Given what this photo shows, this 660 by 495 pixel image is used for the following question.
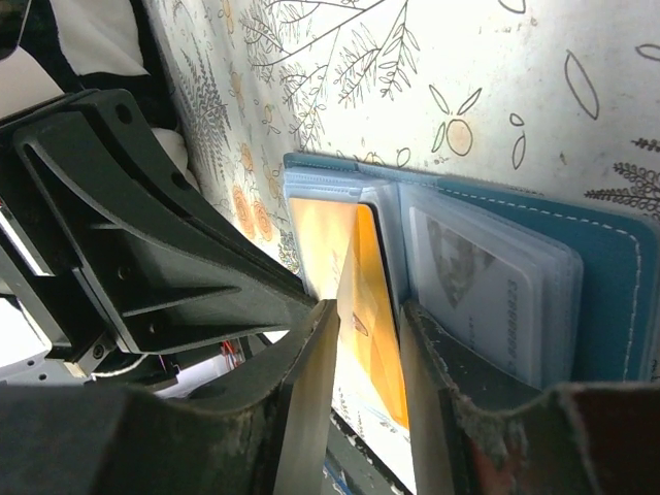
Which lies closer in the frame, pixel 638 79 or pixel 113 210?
pixel 638 79

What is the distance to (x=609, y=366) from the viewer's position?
0.086m

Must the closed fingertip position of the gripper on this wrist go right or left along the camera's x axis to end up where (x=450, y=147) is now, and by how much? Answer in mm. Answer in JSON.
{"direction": "right", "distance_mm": 18}

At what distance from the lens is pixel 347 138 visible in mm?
160

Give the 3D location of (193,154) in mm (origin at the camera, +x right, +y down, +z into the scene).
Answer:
(-122, -84, 413)

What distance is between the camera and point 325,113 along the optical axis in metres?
0.168

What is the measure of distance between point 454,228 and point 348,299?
0.217ft

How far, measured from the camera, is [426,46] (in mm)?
110

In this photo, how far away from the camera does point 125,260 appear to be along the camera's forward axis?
18.7 centimetres

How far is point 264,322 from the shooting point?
0.196 metres

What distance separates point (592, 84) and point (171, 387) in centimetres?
52.2

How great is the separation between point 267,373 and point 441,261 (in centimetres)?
5.9

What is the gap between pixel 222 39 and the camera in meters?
0.246

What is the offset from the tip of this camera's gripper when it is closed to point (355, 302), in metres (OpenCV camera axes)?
(-0.003, 0.000, 0.016)

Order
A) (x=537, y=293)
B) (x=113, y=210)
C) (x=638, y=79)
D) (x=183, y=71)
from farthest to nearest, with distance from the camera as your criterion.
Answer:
(x=183, y=71) → (x=113, y=210) → (x=537, y=293) → (x=638, y=79)

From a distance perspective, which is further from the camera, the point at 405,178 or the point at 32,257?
the point at 32,257

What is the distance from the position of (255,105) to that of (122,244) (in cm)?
9.7

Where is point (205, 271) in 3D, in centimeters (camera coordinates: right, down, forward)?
(-5.0, 1.0, 18.5)

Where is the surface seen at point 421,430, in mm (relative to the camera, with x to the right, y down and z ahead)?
(18, 36, 85)

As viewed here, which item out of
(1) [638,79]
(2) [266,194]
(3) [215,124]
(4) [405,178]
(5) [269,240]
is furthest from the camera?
(3) [215,124]

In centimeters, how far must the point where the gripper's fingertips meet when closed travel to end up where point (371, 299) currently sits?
0.6

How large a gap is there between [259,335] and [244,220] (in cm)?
13.5

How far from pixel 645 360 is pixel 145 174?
17.4 centimetres

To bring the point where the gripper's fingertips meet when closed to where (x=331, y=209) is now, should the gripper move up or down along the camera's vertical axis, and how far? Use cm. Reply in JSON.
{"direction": "up", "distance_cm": 3.3}

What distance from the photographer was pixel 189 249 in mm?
175

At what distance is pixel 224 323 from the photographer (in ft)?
0.661
